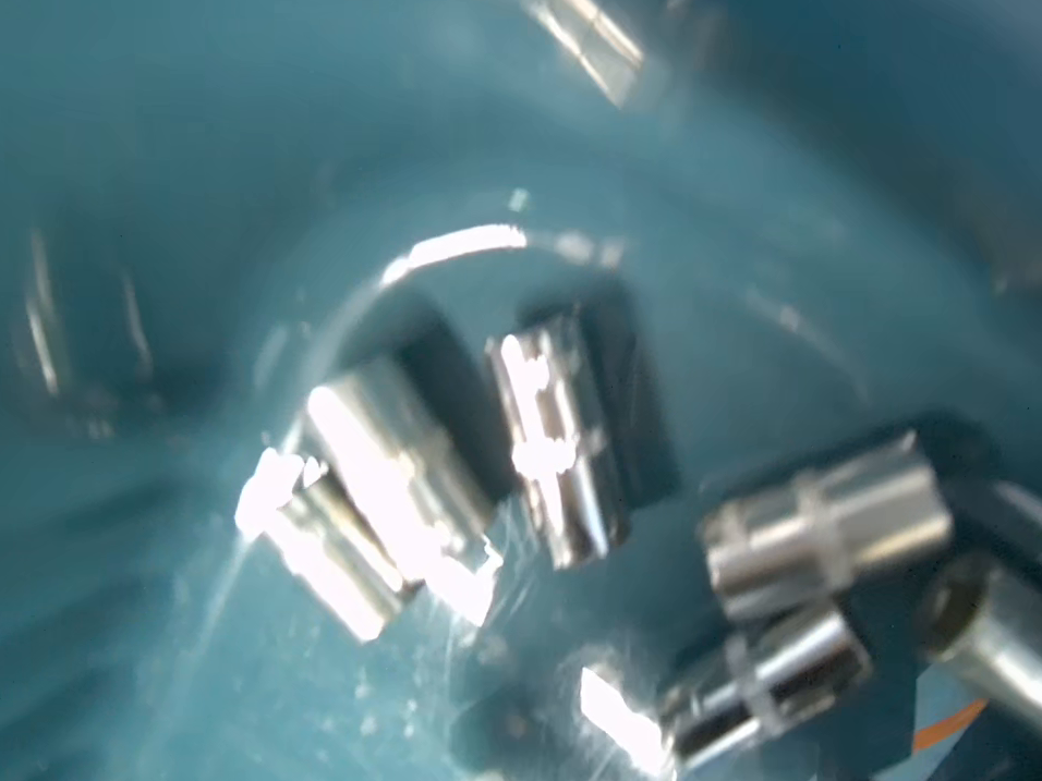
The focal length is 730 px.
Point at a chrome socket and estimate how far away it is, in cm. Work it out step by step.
Pixel: (845, 524)
Endpoints: (709, 576), (938, 485)
Size in the image = √((938 − 709)² + (576 − 485)²) = 246 px
Physical size ≈ 2.8 cm
Distance = focal length × physical size ÷ size in the image = 730 × 2.8 ÷ 246 = 8.3 cm
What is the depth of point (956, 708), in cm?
9.3
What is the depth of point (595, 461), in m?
0.086
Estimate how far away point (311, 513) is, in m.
0.088
